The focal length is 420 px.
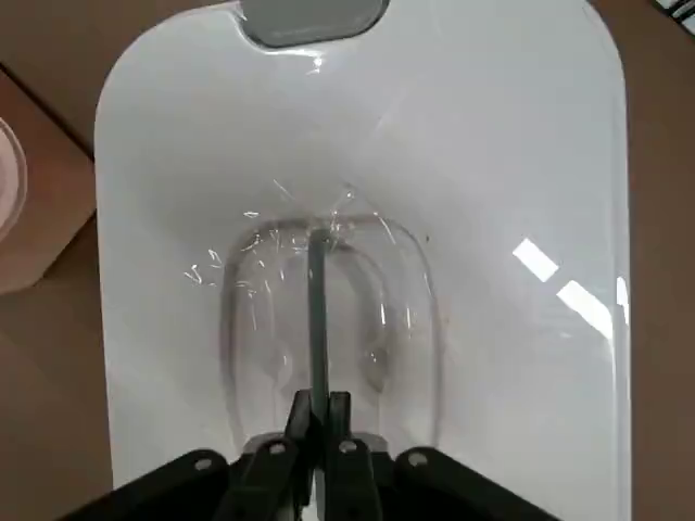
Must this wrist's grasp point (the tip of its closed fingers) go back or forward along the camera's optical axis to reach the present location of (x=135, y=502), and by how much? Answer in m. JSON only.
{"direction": "back", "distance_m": 0.067}

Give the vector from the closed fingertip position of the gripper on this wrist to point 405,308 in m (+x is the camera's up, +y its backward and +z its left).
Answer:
(0.034, -0.032, -0.034)

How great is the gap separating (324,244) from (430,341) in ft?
0.209

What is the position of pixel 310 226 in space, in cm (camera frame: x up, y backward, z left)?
(1.7, -19.3, 1.8)

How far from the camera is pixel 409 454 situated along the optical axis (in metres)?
0.104

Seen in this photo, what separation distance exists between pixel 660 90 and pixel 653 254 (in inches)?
5.12

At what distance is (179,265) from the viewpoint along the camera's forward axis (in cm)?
19.9

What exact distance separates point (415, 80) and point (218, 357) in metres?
0.151

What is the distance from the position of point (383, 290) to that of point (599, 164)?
0.325 ft

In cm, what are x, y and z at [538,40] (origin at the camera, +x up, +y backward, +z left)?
(8.4, -15.8, -7.2)

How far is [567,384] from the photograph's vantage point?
0.542 feet

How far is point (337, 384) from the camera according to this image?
0.193m

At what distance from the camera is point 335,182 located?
7.37 inches

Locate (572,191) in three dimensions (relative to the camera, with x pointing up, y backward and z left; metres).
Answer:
(0.027, -0.161, -0.086)

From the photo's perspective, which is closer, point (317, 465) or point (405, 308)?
point (317, 465)

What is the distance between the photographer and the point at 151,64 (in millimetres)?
183

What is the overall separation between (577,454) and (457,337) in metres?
0.064

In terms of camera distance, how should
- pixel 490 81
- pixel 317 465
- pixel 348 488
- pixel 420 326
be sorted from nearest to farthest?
pixel 348 488 → pixel 317 465 → pixel 490 81 → pixel 420 326

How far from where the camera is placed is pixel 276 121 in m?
0.182

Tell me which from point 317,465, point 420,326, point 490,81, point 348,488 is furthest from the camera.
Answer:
point 420,326

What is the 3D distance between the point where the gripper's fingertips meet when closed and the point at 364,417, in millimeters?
41

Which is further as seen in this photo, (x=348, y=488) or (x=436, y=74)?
(x=436, y=74)

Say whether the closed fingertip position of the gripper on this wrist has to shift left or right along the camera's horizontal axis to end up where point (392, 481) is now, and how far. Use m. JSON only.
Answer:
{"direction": "right", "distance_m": 0.019}

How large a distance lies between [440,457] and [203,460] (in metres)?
0.058

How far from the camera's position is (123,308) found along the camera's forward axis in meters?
0.195

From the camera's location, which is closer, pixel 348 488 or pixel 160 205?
pixel 348 488

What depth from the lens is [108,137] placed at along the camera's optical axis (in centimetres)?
18.9
